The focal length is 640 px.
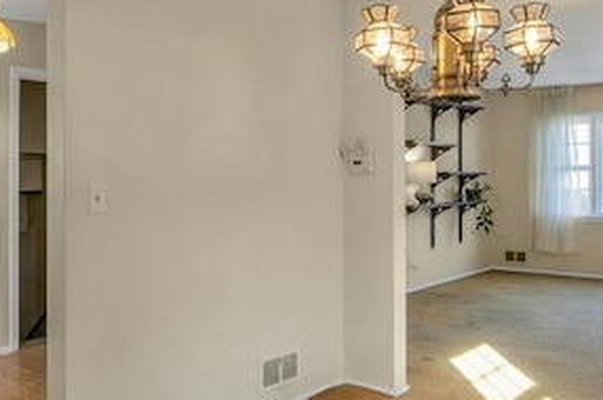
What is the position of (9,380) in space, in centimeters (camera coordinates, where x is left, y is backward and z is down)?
(186, -407, 114)

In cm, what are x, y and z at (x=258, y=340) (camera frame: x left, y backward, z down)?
(23, -344, 75)

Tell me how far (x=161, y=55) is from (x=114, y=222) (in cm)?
79

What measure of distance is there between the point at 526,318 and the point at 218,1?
4135mm

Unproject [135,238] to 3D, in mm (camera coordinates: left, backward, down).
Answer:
(730, -2799, 167)

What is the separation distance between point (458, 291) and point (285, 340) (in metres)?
3.95

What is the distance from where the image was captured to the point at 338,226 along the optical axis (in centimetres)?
393

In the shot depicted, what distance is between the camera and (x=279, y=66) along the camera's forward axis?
11.5 ft

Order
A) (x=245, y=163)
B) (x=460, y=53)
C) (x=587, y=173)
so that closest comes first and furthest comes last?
(x=460, y=53), (x=245, y=163), (x=587, y=173)

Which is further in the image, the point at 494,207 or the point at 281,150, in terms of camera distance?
the point at 494,207

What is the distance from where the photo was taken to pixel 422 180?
6.89m

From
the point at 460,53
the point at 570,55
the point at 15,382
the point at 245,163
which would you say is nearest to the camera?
the point at 460,53

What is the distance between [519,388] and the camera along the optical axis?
391cm

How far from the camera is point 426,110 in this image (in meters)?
7.28

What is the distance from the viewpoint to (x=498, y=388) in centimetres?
391

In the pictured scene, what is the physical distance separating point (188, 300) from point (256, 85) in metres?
1.17

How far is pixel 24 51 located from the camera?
15.4ft

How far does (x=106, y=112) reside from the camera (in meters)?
2.66

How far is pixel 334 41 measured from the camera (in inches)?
153

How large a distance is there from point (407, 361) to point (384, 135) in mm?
1705

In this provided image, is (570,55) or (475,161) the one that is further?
(475,161)

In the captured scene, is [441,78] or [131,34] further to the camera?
[131,34]

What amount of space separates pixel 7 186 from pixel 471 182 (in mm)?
5608
